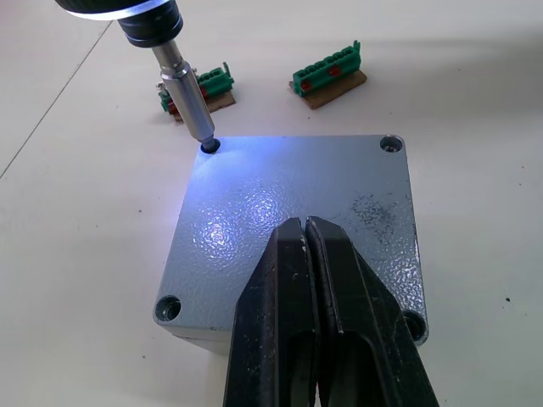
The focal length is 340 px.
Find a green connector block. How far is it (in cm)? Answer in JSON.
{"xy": [342, 63], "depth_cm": 21.1}
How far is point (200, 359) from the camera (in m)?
0.141
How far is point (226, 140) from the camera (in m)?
0.133
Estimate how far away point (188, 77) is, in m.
0.107
